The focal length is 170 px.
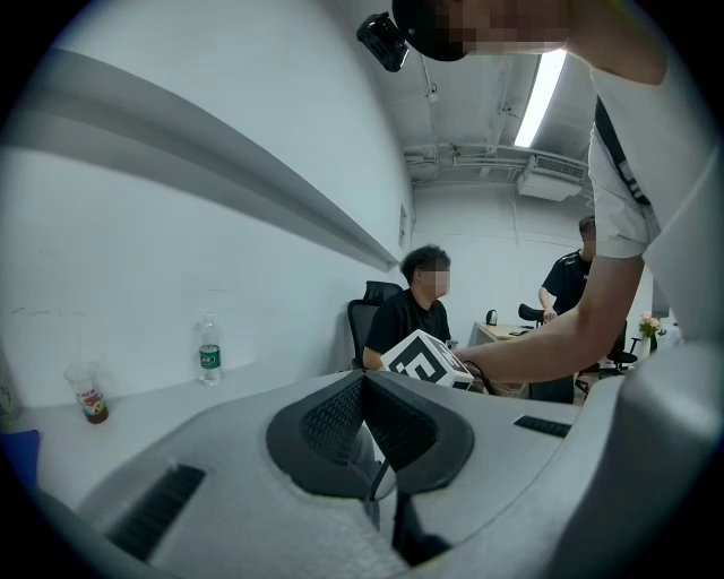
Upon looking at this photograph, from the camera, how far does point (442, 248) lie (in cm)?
255.9

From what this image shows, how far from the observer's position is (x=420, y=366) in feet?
0.53

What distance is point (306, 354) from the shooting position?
911 mm

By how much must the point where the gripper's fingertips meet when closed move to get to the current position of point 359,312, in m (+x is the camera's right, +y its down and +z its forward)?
(-0.023, 0.114, 1.115)

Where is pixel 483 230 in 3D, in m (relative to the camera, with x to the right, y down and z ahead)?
(1.947, -0.947, 2.316)

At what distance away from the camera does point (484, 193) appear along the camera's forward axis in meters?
2.28

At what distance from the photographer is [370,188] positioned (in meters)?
1.10

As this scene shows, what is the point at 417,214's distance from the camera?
8.931 feet

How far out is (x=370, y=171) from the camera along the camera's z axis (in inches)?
42.51

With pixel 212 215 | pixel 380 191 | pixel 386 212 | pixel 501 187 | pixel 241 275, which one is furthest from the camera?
pixel 501 187

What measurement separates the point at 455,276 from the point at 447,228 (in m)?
0.79

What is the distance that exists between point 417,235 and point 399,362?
2.87 metres

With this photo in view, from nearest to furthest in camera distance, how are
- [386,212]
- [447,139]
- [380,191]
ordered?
[380,191]
[386,212]
[447,139]

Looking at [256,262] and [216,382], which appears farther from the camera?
[256,262]

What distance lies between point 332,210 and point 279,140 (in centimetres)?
42.5

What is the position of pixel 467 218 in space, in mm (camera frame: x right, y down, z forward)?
(1726, -1149, 2409)

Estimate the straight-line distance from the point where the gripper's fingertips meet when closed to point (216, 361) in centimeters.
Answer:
57.1

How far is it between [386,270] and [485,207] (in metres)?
2.06

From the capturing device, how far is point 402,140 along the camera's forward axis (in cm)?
185.1

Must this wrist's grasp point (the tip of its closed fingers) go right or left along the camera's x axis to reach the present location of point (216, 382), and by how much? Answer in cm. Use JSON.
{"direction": "left", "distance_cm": 47.4}

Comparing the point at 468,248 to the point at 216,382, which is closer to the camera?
the point at 216,382

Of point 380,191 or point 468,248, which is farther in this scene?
point 468,248

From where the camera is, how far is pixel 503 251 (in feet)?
7.20

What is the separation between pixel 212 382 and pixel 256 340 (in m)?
0.24

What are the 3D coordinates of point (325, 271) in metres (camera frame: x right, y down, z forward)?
(-0.213, -0.104, 1.000)

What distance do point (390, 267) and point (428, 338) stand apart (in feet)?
6.88

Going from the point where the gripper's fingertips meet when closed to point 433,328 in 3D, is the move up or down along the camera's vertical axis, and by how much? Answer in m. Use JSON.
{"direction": "down", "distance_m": 0.137}
